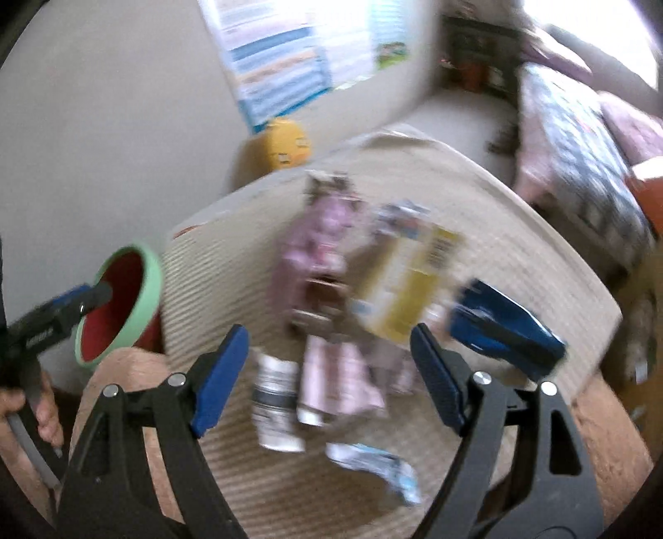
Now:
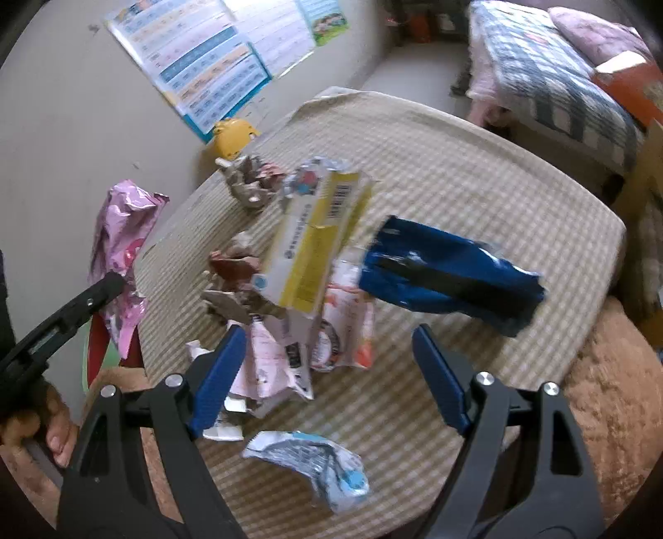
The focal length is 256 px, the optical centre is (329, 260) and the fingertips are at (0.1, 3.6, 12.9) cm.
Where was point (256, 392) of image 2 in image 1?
[336, 408]
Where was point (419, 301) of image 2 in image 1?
[485, 347]
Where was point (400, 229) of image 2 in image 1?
[481, 290]
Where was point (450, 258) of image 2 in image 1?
[512, 319]
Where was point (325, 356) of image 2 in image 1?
[405, 381]
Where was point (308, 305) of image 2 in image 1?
[401, 337]
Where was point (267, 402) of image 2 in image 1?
[345, 417]
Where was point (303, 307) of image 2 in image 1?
[396, 338]
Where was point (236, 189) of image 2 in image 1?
[321, 202]
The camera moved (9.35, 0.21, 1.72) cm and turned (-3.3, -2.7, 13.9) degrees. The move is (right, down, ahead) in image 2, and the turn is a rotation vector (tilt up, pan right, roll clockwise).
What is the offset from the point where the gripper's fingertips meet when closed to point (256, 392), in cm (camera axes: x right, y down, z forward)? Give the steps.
Match in image 1: (336, 408)
Lens distortion: too large to triangulate
Depth: about 16.5 cm
Right of the camera: about -5.4 cm
Down from the camera: about 9.8 cm
From the fingertips = (right, down, depth) - fingertips = (-5.4, 9.8, 16.5) - (0.1, 3.6, 12.9) = (-5.5, 6.2, 3.6) cm
Between the fingers? no
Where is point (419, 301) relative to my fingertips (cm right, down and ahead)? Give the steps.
Match in image 1: (485, 347)
Lens distortion: too large to triangulate
Depth: about 15.1 cm
Right of the camera: about 5.6 cm
Down from the camera: about 2.6 cm
From the fingertips = (right, down, depth) - fingertips = (5.6, 2.6, 15.1) - (0.1, 3.6, 12.9) = (5.5, -1.0, 2.2) cm
Between the fingers? no
